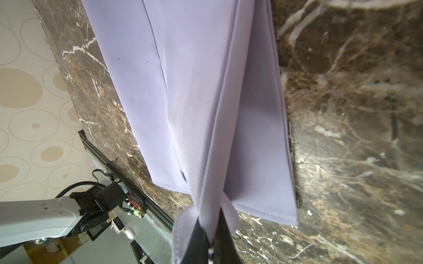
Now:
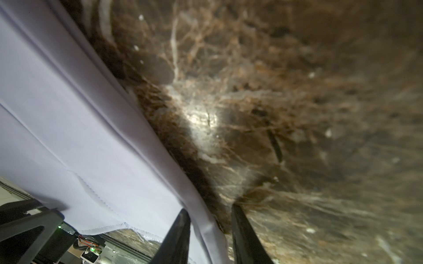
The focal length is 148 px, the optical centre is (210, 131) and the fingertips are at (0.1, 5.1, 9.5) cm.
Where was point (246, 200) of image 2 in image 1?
[342, 173]
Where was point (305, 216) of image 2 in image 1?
[398, 195]
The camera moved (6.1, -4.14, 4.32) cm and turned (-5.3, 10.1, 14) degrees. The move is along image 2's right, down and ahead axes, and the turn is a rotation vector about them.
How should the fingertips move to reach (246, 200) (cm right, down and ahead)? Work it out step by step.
Same point in image 1: (342, 173)
Lens distortion: small
With the camera's turn undone = (342, 173) rotated by (5.3, -10.1, -14) degrees = (304, 129)
Parallax in y = 129 - 200 = -71 px
Pixels from centre = 129 - 131 = -2 px
Depth = (focal length × move down - pixels from centre × move ahead) / parallax = (148 × (-4.14) - (-2) × 4.32) / (-71) = (-612.72 - (-8.64)) / (-71) = -604.08 / (-71) = 8.5 cm
Right of the camera ≈ 2.1 cm
Down from the camera ≈ 3.7 cm
Offset = (right, down, depth) - fingertips = (2.1, 3.7, 8.5) - (0.1, 5.1, 9.5) = (2.0, -1.4, -1.0) cm
Between the fingers? maybe
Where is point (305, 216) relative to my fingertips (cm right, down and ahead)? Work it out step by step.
Same point in image 1: (398, 195)
Lens distortion: small
With the camera's turn undone = (398, 195) rotated by (5.3, -10.1, -14) degrees = (345, 135)
Parallax in y = 135 - 216 = -81 px
Pixels from centre = 135 - 131 = 4 px
Depth = (focal length × move down - pixels from centre × move ahead) / parallax = (148 × (-4.14) - 4 × 4.32) / (-81) = (-612.72 - 17.28) / (-81) = -630 / (-81) = 7.8 cm
Right of the camera ≈ 5.0 cm
Down from the camera ≈ 4.2 cm
Offset = (right, down, depth) - fingertips = (5.0, 4.2, 7.8) - (0.1, 5.1, 9.5) = (4.9, -0.9, -1.7) cm
Between the fingers? maybe
